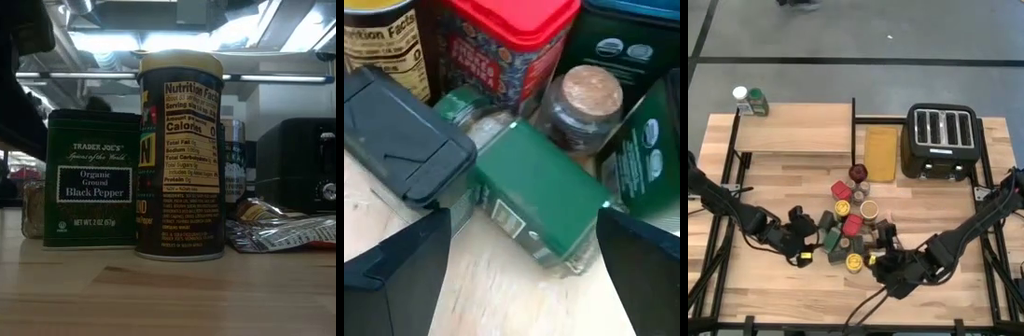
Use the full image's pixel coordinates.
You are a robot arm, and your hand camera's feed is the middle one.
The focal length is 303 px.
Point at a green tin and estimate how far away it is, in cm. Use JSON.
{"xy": [540, 198], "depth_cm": 13.7}
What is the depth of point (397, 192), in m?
0.094
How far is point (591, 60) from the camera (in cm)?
16.3
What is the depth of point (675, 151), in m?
0.116
